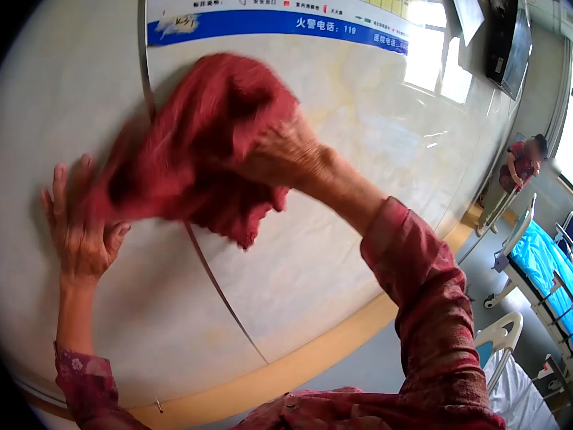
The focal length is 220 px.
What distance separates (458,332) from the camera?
144mm

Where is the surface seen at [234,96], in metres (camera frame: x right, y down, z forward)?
(-0.045, -0.098, 0.160)

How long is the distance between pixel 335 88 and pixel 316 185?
133 millimetres

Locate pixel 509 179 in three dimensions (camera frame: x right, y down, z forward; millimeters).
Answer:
(1958, -303, 1156)

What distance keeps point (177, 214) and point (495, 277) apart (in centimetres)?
212.8

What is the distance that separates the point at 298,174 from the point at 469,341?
0.825 feet

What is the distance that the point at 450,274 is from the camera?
188mm

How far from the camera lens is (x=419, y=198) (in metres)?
1.548

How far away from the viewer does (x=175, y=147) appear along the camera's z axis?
150mm

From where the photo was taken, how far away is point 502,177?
1.186 metres

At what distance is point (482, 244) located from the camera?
54.74 inches

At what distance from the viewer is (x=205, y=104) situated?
0.497 feet

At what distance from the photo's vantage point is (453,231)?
1.556 metres

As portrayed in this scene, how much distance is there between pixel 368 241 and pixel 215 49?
251mm

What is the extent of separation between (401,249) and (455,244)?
5.967ft

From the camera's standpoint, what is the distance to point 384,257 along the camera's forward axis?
0.228 meters

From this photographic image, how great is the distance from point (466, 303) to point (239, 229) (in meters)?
0.300

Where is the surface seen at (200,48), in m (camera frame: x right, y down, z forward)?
(-0.078, -0.141, 0.139)
